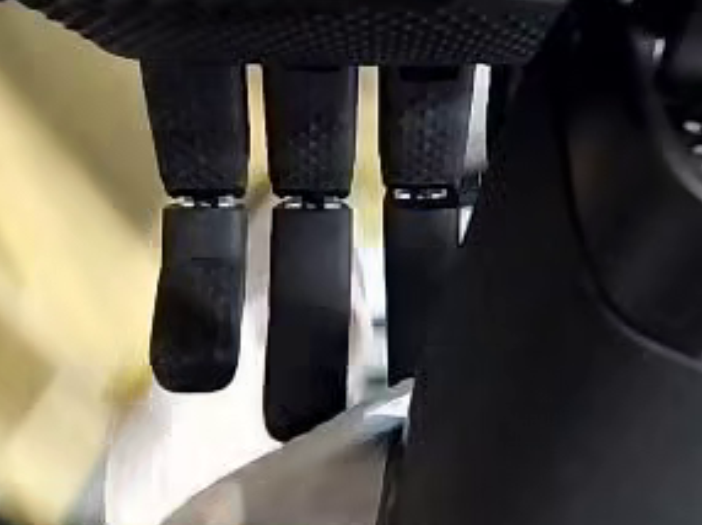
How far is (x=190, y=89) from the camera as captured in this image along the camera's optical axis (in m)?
0.133

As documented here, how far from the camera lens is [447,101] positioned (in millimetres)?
135

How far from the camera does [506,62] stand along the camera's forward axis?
4.08 inches

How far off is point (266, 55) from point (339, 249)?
0.062 meters

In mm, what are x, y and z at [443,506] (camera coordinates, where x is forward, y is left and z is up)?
(73, -9, -23)

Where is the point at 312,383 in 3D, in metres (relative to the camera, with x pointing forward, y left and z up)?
(0.153, 0.007, -0.024)

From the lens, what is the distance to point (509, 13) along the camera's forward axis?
0.254 feet

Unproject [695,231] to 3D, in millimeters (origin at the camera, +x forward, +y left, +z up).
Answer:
(46, -22, 2)

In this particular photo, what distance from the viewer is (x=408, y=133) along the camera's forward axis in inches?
5.52

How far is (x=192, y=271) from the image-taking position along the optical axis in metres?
0.155

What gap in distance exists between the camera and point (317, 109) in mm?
138

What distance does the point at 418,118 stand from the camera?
138 millimetres

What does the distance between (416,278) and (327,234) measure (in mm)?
23

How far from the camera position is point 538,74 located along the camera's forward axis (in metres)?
0.059

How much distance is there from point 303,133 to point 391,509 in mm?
76

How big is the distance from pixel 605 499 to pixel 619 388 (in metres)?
0.011
